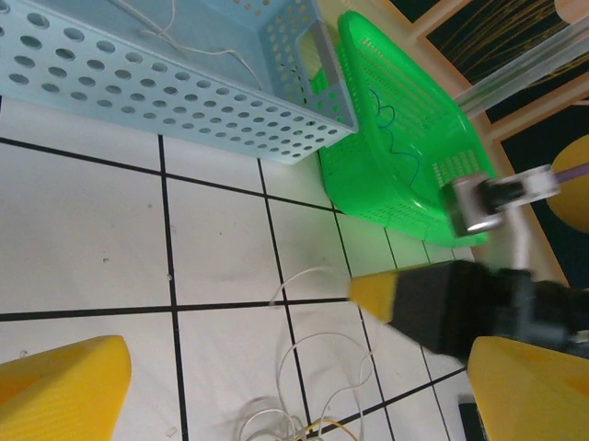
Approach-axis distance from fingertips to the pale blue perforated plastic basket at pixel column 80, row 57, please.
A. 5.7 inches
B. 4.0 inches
A. 5.7 inches

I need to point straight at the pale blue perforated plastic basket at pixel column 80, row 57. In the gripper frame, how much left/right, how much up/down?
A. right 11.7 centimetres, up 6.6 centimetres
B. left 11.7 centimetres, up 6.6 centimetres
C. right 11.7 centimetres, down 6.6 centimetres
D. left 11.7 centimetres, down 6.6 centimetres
B. left 11.7 centimetres, up 6.6 centimetres

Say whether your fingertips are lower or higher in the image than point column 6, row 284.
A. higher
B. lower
B. lower

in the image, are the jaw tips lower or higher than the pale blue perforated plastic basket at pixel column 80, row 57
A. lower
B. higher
A. lower

